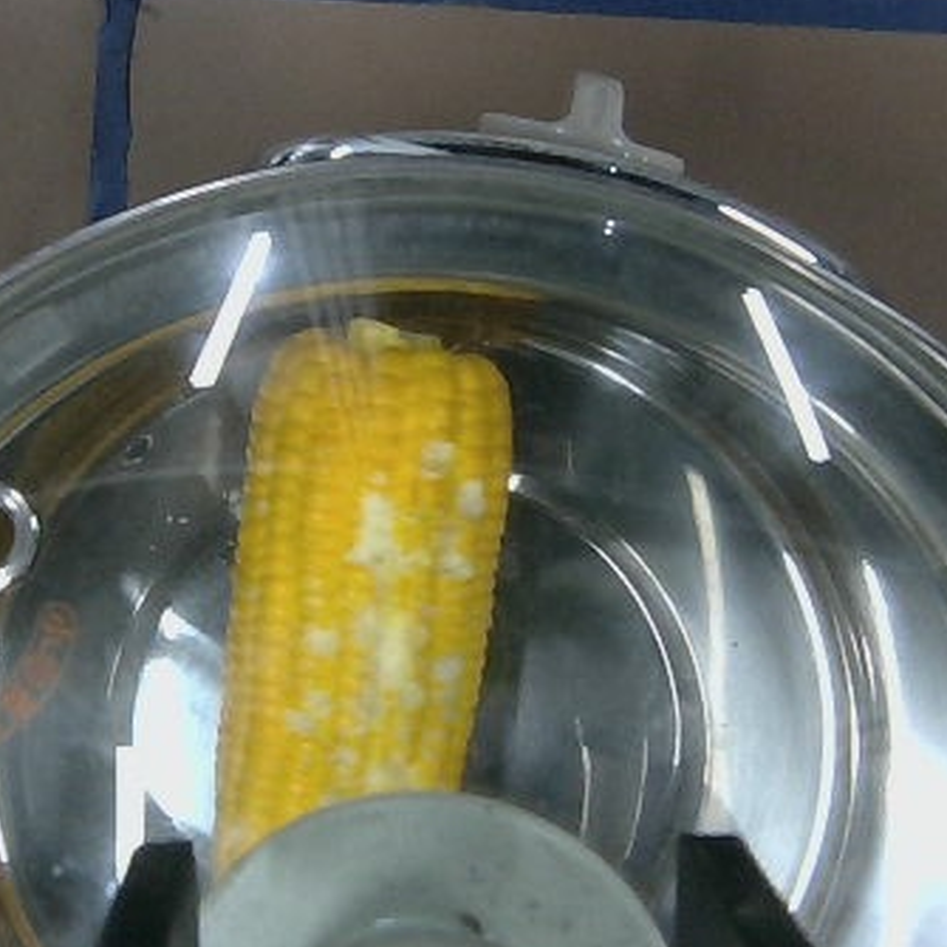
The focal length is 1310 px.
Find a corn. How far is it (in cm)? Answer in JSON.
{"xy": [383, 428], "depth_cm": 23.5}
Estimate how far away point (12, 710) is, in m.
0.267
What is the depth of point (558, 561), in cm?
30.2
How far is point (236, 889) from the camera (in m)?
0.174
